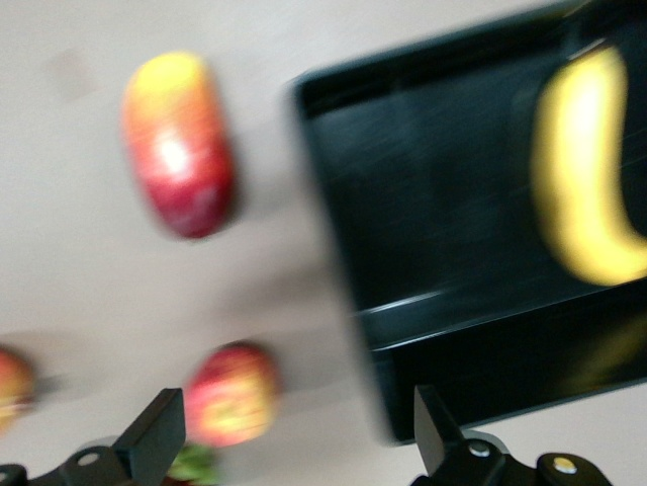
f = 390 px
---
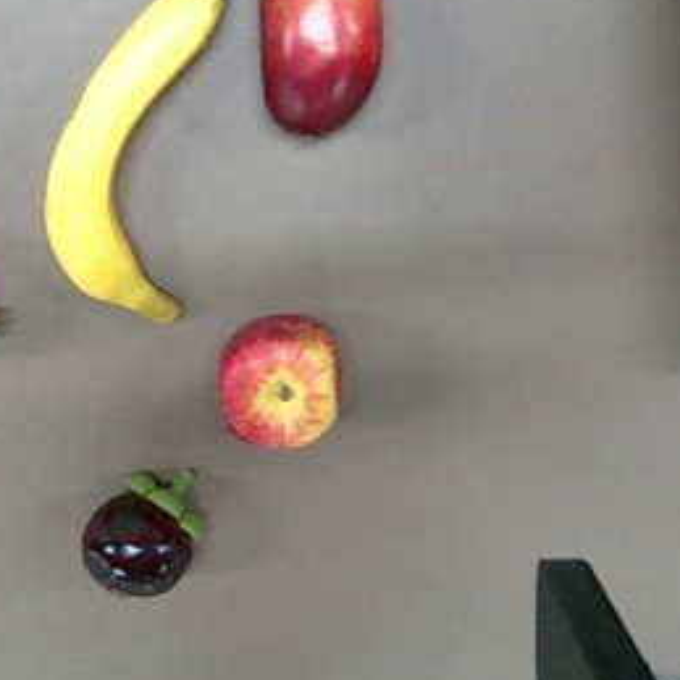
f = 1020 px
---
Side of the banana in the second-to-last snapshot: right.
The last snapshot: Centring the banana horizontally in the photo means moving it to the right.
